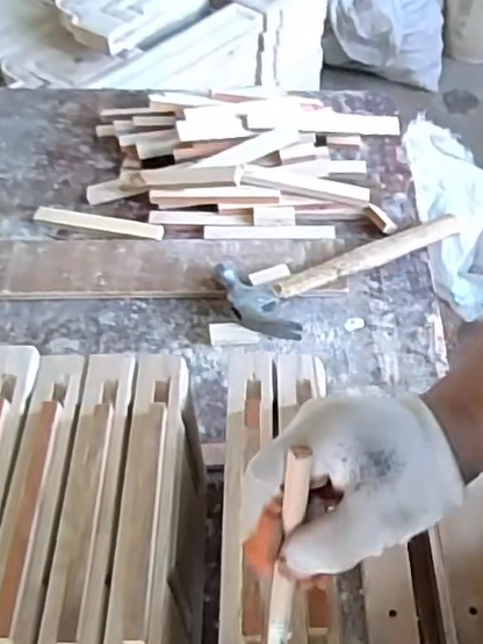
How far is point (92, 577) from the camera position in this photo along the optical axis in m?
0.41

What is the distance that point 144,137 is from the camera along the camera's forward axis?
3.187 feet

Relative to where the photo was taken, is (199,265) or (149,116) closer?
(199,265)

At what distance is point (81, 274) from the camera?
2.774 feet

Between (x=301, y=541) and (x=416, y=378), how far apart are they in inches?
18.73

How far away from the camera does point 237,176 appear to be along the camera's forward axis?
2.858 feet

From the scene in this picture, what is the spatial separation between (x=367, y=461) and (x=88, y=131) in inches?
33.99

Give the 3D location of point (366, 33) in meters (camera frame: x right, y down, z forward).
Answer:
(0.406, -0.921, 2.187)

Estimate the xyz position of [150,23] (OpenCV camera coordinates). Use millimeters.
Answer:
(-183, -609, 1444)

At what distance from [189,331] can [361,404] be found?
1.663 feet

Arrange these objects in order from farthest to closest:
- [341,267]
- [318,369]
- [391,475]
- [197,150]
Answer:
[197,150] → [341,267] → [318,369] → [391,475]

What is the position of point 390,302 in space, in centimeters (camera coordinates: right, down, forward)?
(18.7, -2.4, 81.6)

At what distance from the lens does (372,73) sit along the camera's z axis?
2.28m

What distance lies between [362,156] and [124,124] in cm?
34.7

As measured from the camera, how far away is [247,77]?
1.62m

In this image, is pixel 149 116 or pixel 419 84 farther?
pixel 419 84

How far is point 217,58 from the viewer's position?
5.073ft

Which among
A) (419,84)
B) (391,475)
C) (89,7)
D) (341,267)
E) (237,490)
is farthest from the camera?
(419,84)

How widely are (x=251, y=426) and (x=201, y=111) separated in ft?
1.91

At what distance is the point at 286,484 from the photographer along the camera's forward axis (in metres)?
0.31

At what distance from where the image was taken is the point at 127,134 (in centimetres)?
98.1

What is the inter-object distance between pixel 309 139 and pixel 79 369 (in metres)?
0.55

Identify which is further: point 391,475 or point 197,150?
point 197,150
